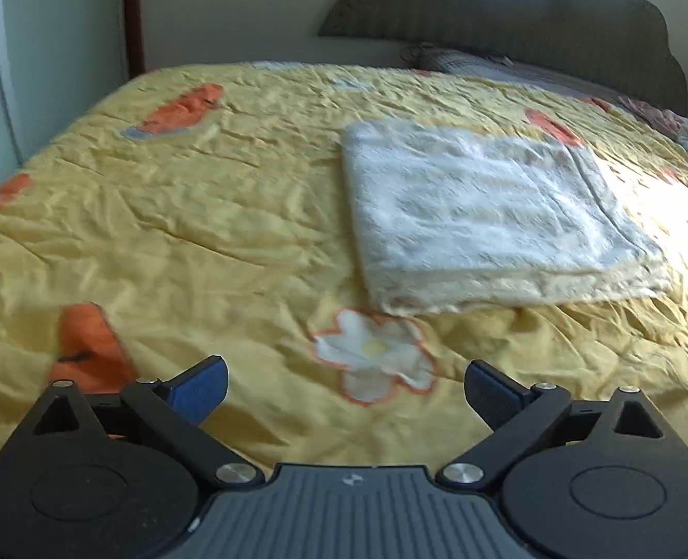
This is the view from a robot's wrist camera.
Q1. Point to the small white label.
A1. I can't find the small white label in this picture.

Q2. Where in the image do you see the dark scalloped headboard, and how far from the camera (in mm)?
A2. column 511, row 16, 1220 millimetres

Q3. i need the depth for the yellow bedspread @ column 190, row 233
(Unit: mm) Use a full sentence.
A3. The photo places the yellow bedspread @ column 190, row 233 at a depth of 270 millimetres.

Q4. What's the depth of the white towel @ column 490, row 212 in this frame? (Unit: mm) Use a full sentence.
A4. In this image, the depth of the white towel @ column 490, row 212 is roughly 284 millimetres.

